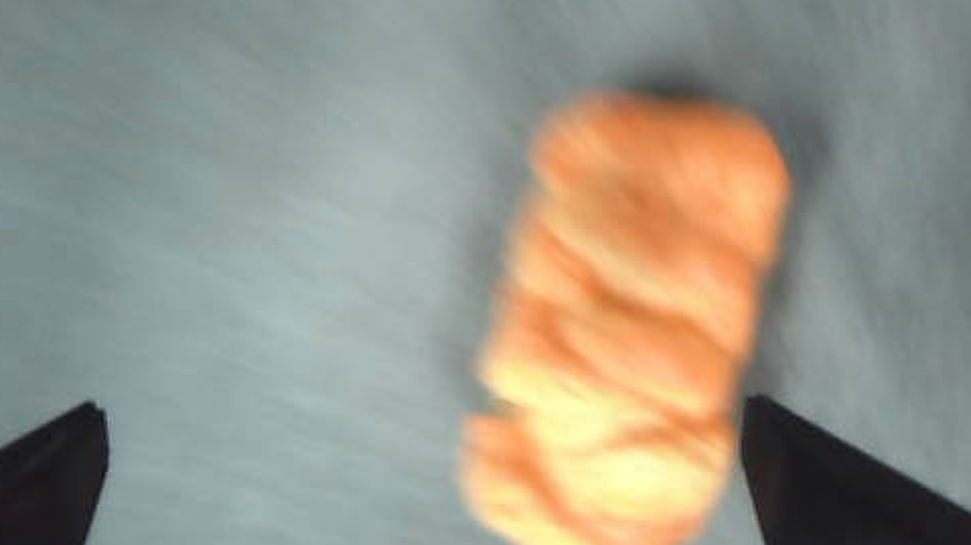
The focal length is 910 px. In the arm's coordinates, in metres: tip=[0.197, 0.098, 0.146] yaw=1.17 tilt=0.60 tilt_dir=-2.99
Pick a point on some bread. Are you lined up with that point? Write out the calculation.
Bread: pixel (631, 323)
Spot straight below the gripper: (562, 388)
Gap right in the picture ~ 0.015 m
Gap up in the picture ~ 0.015 m
Picture right, in the arm's axes = (cos(yaw), sin(yaw)) = (cos(1.17), sin(1.17)) = (0.390, 0.921)
Picture up, in the arm's axes = (-sin(yaw), cos(yaw)) = (-0.921, 0.390)
Move = gap right * picture right + gap up * picture up = 0.015 * (0.390, 0.921) + 0.015 * (-0.921, 0.390) = (-0.008, 0.020) m
New position = tip + move = (0.197, 0.098) + (-0.008, 0.020) = (0.189, 0.118) m
Distance to move = sqrt((-0.008)**2 + 0.020**2) = 0.022 m
Lined up (within 0.02 m)? 0.022 >= 0.02, so no
